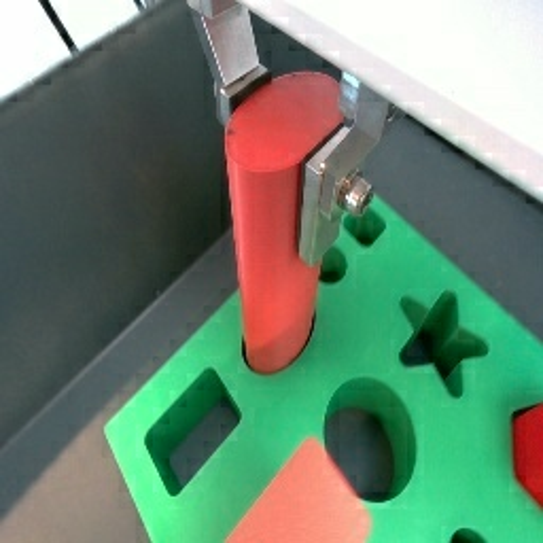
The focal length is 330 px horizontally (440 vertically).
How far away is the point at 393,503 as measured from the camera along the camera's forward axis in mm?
176

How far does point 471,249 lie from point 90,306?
0.327 metres

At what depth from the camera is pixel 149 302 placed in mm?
291

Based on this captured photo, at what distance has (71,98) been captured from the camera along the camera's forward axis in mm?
208

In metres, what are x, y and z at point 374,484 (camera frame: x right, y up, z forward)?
(0.074, -0.108, 0.222)

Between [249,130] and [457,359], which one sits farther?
[457,359]

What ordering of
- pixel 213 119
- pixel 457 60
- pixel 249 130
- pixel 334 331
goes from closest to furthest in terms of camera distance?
1. pixel 457 60
2. pixel 249 130
3. pixel 334 331
4. pixel 213 119

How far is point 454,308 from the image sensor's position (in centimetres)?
22.4

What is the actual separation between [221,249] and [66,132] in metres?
0.143

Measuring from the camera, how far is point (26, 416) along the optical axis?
254mm

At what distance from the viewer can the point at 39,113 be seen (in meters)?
0.199

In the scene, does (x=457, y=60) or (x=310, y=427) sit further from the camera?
(x=310, y=427)

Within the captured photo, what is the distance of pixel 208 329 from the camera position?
0.225 m

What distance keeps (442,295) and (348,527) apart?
177mm

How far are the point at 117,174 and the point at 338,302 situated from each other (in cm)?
17.3

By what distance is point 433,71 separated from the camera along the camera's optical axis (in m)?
0.064

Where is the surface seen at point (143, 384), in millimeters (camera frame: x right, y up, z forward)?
(-98, -68, 264)

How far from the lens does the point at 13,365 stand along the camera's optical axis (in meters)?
0.236

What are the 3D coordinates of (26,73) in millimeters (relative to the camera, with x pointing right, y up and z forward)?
(-189, 118, 260)

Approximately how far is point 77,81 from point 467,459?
0.941ft

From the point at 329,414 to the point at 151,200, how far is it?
0.182 m

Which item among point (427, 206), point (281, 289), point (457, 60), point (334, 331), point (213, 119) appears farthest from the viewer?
point (427, 206)

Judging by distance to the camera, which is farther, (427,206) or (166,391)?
(427,206)
